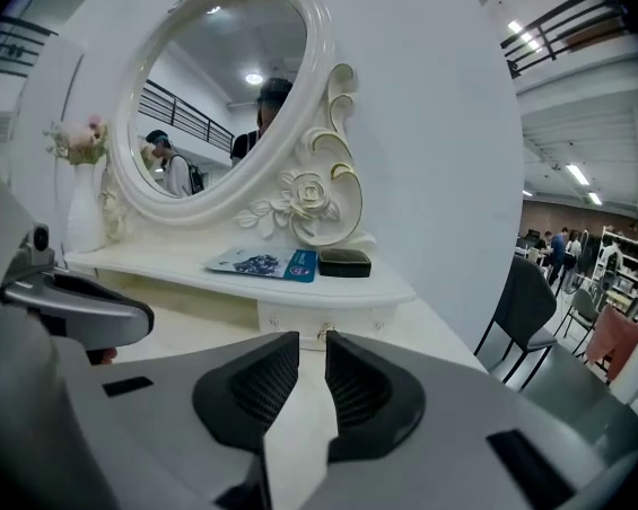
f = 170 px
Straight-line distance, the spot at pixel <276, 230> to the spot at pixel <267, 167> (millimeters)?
102
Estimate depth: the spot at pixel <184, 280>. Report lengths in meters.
0.173
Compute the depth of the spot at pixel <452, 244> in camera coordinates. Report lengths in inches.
13.1
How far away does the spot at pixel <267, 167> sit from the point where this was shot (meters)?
0.233
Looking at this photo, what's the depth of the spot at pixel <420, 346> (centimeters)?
20.6
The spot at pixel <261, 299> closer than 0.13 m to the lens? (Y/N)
N.
